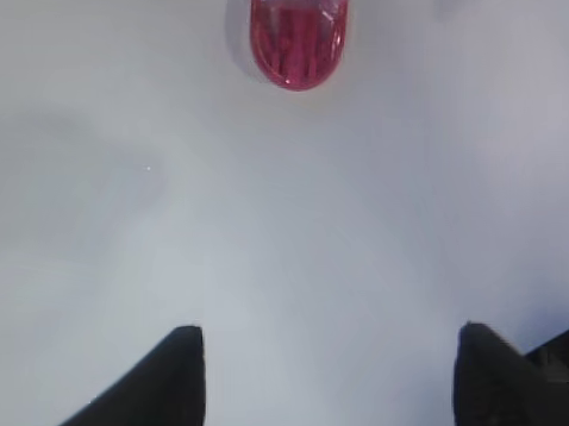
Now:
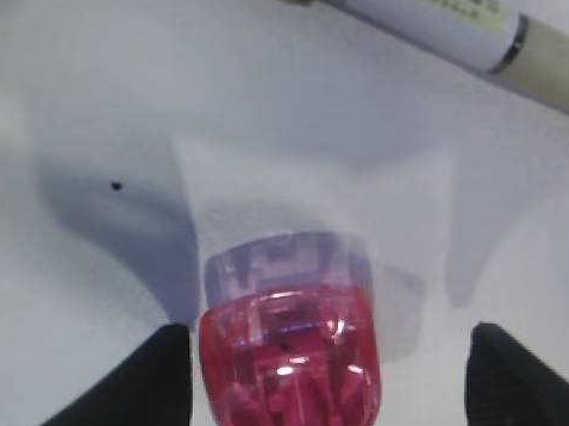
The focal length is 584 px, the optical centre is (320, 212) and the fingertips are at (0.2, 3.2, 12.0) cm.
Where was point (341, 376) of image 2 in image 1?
[323, 38]
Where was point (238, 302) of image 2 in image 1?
out of view
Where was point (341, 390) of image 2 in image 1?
[321, 45]
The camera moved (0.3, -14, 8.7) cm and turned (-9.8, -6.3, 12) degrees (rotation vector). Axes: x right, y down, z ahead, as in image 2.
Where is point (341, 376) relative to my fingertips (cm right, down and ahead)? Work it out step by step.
Match in image 1: (323, 38)
Lens distortion: small
Without the rotation = (323, 38) rotated by (9.8, 6.3, -12) degrees = (340, -81)
Disparity in y = -81 - 376 = -457 px
Pixels from centre = -81 - 212 = -293 px
Depth = (focal length · move down - pixels from centre · move ahead) / disparity = (584 · (-14) - (-293) · 8.7) / (-457) = (-8176 - (-2549.1)) / (-457) = -5626.9 / (-457) = 12.3 cm
Right of the camera = (x - centre x) · depth / focal length = (341 - 320) · 12.3 / 584 = 0.4 cm
Down from the camera = (y - centre y) · depth / focal length = (376 - 212) · 12.3 / 584 = 3.5 cm
From the fingertips = (right, down, depth) - fingertips = (0.4, 3.5, 12.3) - (0.2, 3.2, 12.0) = (0.2, 0.3, 0.3) cm
Would the fingertips close on that exact spot? yes
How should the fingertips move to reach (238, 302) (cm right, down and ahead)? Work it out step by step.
Match in image 1: out of view, so can't triangulate
Estimated depth ≈ 12.1 cm
Right of the camera = (x - centre x) · depth / focal length = (238 - 320) · 12.1 / 584 = -1.7 cm
Down from the camera = (y - centre y) · depth / focal length = (302 - 212) · 12.1 / 584 = 1.9 cm
From the fingertips = (right, down, depth) - fingertips = (-1.7, 1.9, 12.1) - (0.2, 3.2, 12.0) = (-1.9, -1.3, 0.1) cm
Would the fingertips close on that exact spot? maybe
